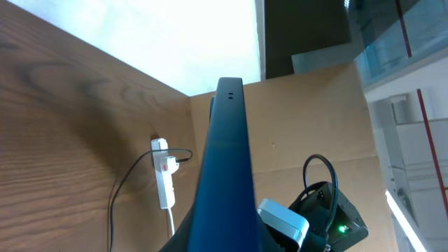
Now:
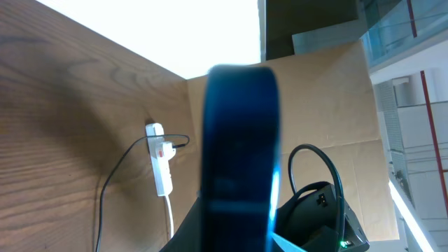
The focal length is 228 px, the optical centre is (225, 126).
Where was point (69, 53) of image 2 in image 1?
[87, 74]
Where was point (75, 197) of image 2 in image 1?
[87, 206]
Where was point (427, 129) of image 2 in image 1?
[426, 147]
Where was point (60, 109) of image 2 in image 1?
[77, 125]
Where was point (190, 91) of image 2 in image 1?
[193, 108]
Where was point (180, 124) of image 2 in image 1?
[183, 140]
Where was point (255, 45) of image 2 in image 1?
[254, 66]
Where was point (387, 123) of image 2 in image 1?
[387, 140]
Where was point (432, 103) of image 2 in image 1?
[430, 121]
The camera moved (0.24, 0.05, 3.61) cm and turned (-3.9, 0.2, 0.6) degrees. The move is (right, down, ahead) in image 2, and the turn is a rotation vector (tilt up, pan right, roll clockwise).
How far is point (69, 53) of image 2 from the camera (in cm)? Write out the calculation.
Match in image 1: (87, 74)
Lens distortion: small
With the camera's turn undone = (87, 74) rotated by (3.9, -0.2, -0.6) degrees = (83, 59)
Shift in x = 83 - 69 = 14 px
Pixels from centre = 83 - 225 = -142 px
Depth = (focal length · move right - pixels from centre · move ahead) / shift = (228 · 0.24 - (-142) · 3.61) / 14 = (54.72 - (-512.62)) / 14 = 567.34 / 14 = 40.5 cm
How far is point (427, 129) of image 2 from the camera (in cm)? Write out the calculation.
Match in image 1: (426, 147)
Lens distortion: small
With the camera's turn undone = (426, 147) rotated by (3.9, -0.2, -0.6) degrees = (424, 129)
Shift in x = 424 - 427 = -3 px, too small to triangulate
Depth by eye ≈ 264.3 cm
